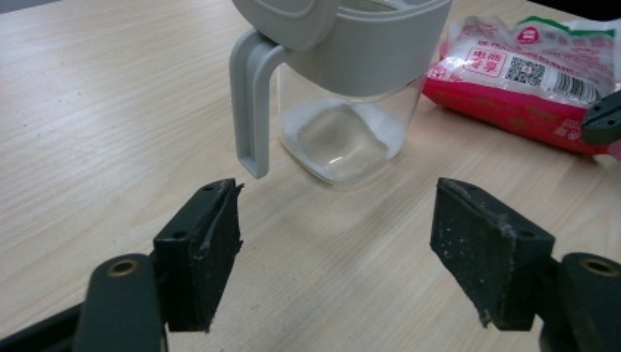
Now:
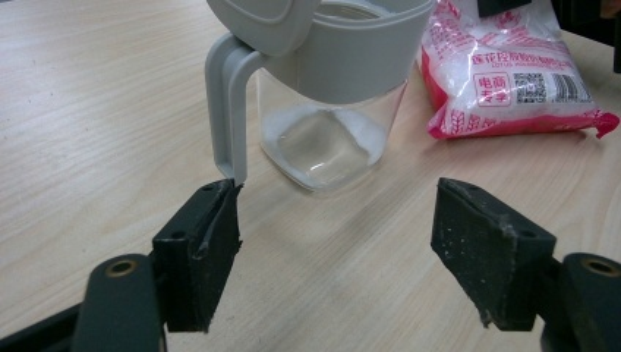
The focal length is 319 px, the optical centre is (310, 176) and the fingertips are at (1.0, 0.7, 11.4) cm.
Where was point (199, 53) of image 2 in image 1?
[218, 51]
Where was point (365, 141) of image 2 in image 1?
[384, 135]
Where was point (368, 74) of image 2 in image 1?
[389, 66]
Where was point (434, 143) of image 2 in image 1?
[452, 137]
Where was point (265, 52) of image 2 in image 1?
[289, 46]
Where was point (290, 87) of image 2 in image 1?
[312, 81]
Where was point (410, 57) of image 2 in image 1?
[431, 50]
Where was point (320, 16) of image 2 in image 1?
[343, 10]
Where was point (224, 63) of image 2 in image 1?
[248, 58]
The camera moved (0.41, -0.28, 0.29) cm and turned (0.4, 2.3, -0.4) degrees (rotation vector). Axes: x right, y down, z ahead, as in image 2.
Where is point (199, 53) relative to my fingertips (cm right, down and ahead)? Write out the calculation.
Same point in image 1: (218, 51)
Lens distortion: small
With the camera's turn undone = (218, 51) rotated by (-0.4, -2.3, 0.4) degrees = (205, 51)
Parallax in x = 205 - 199 = 6 px, too small to triangulate
Depth ≈ 29.7 cm
Right of the camera = (x - centre x) × depth / focal length = (199 - 310) × 29.7 / 319 = -10.3 cm
Down from the camera = (y - centre y) × depth / focal length = (53 - 176) × 29.7 / 319 = -11.5 cm
Offset = (right, down, depth) - fingertips = (-10.3, -11.5, 29.7) - (1.0, 0.7, 11.4) = (-11.3, -12.2, 18.3) cm
Is that point where the fingertips would close? no
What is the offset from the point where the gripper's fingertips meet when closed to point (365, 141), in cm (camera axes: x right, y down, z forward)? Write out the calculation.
Same point in image 1: (384, 135)
Lens distortion: small
With the camera's turn undone = (384, 135) rotated by (-0.4, -2.3, 0.4) degrees = (371, 138)
Parallax in x = 371 - 365 = 6 px, too small to triangulate
Depth ≈ 21.3 cm
Right of the camera = (x - centre x) × depth / focal length = (365 - 310) × 21.3 / 319 = 3.7 cm
Down from the camera = (y - centre y) × depth / focal length = (141 - 176) × 21.3 / 319 = -2.3 cm
Offset = (right, down, depth) - fingertips = (3.7, -2.3, 21.3) - (1.0, 0.7, 11.4) = (2.7, -3.0, 9.9) cm
Is that point where the fingertips would close? no
